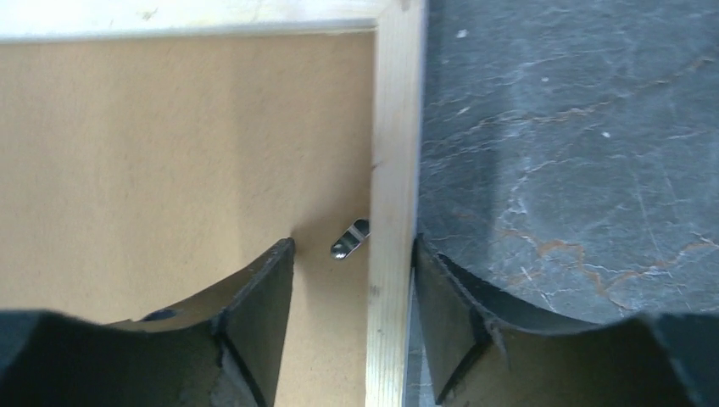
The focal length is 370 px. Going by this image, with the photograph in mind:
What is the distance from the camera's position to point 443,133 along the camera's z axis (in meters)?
0.142

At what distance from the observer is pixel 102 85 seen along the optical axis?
16.2cm

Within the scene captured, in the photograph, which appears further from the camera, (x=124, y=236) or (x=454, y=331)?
(x=124, y=236)

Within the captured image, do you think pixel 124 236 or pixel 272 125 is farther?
pixel 124 236

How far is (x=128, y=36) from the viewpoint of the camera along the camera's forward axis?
0.484 feet

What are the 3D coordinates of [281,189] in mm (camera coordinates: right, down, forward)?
(-31, -6, 153)

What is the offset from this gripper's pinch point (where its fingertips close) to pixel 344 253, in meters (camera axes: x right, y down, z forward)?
(-0.004, 0.003, 0.001)

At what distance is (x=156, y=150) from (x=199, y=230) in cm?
4.0

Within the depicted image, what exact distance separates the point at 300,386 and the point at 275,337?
0.070m

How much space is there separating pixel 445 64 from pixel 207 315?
11.6 centimetres

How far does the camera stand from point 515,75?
132mm

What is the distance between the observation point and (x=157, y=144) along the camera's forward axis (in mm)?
161

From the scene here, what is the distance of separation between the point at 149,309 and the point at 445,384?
0.151 metres

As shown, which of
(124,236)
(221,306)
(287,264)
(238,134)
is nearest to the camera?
(221,306)

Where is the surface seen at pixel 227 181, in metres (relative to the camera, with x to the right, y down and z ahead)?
(-0.056, -0.010, 0.157)

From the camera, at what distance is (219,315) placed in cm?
7.3

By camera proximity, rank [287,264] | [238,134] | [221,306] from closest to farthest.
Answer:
1. [221,306]
2. [287,264]
3. [238,134]

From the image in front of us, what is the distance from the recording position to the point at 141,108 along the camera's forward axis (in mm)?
159

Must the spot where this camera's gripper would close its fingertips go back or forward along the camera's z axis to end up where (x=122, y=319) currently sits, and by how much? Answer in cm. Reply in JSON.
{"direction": "forward", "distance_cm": 3.6}

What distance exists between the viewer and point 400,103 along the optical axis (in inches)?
4.87

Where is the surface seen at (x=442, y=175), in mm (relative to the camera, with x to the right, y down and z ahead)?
(33, -12, 145)

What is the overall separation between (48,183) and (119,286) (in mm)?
61

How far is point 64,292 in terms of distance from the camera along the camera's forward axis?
0.190 meters

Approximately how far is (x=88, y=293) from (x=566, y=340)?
0.720ft

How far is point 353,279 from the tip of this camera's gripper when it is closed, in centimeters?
1.5

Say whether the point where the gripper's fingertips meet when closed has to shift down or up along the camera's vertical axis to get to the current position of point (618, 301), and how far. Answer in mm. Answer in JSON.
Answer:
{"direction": "down", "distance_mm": 20}

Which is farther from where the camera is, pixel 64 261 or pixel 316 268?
pixel 64 261
